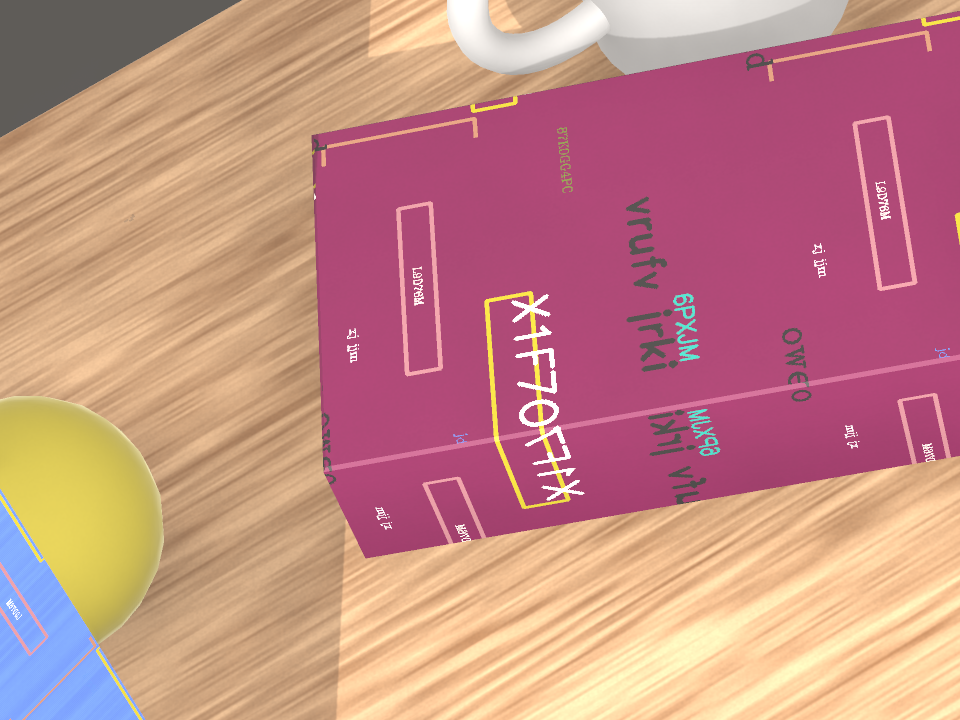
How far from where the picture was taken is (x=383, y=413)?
782mm

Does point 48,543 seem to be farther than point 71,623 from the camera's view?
Yes

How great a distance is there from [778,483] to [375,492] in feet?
0.30

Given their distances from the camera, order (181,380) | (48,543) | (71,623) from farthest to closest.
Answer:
(181,380), (48,543), (71,623)

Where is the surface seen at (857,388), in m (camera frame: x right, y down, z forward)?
(0.082, 0.006, 0.762)

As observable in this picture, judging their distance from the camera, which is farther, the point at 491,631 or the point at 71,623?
the point at 491,631

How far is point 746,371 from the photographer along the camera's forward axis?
2.512ft

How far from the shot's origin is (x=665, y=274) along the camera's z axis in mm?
786

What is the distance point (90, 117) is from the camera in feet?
2.97

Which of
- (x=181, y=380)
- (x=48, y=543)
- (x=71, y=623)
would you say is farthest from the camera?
(x=181, y=380)

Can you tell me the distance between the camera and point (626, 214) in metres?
0.80

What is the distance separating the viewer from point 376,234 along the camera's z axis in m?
0.81

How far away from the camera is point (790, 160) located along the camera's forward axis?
79.6 cm

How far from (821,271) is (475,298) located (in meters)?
0.08

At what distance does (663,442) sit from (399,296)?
0.235ft

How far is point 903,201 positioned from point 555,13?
0.14m

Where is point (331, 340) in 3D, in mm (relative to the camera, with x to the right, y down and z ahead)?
(-34, -4, 797)

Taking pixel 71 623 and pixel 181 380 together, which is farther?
pixel 181 380

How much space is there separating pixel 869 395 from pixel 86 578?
0.18m

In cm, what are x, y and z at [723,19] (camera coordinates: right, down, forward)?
(5.8, -8.2, 83.9)

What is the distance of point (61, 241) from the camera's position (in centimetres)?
88.3

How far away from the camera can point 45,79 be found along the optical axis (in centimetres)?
206.2

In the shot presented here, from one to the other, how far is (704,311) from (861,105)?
6.4 cm
